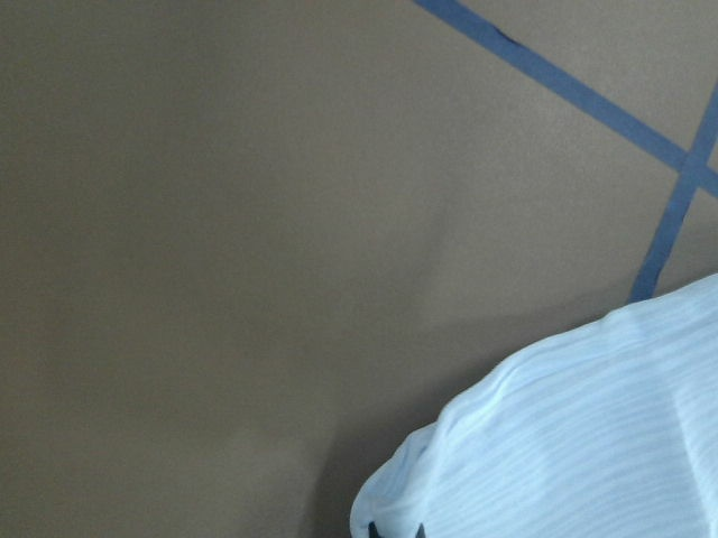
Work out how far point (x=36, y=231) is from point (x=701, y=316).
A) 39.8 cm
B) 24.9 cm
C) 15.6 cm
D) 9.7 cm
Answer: B
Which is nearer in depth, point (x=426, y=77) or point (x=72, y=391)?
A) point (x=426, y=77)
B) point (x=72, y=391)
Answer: B
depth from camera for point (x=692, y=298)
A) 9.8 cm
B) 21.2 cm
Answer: B
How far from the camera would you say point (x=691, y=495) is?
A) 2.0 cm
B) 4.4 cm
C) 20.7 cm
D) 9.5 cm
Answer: C
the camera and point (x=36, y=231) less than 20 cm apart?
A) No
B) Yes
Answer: B
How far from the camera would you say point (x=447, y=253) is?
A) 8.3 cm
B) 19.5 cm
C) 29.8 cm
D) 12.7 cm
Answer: B
